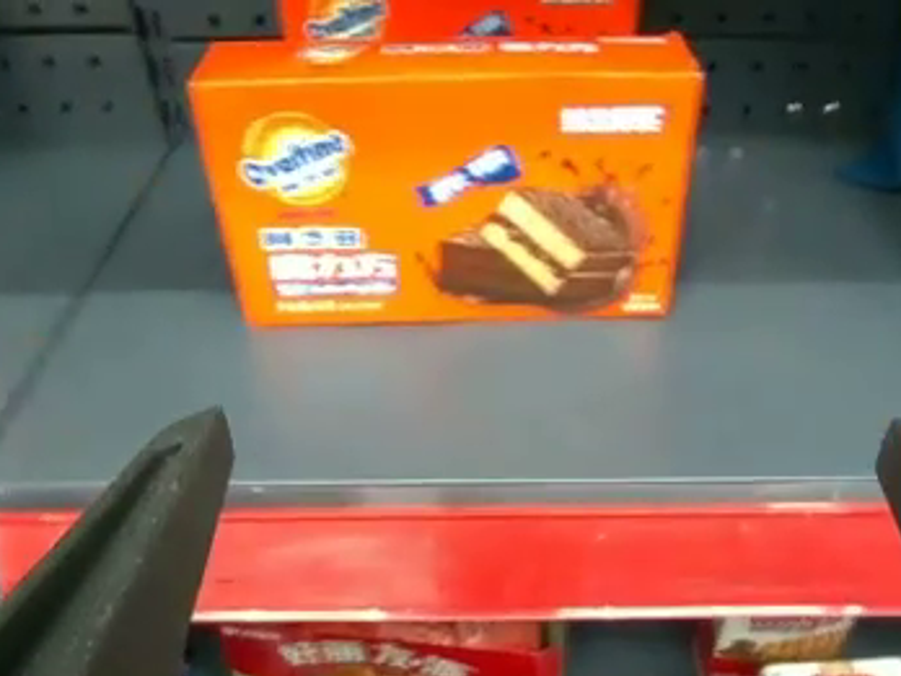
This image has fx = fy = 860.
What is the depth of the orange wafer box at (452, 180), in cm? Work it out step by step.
True span ≈ 17.9 cm
Edge pixels: (212, 184), (688, 177)
Span in the image = sqrt((688 - 212)^2 + (184 - 177)^2) = 476 px
Distance = focal length * true span / span in the image = 860 * 17.9 / 476 = 32.3 cm
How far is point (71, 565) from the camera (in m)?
0.090
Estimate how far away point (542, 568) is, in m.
0.290
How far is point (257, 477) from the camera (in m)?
0.294
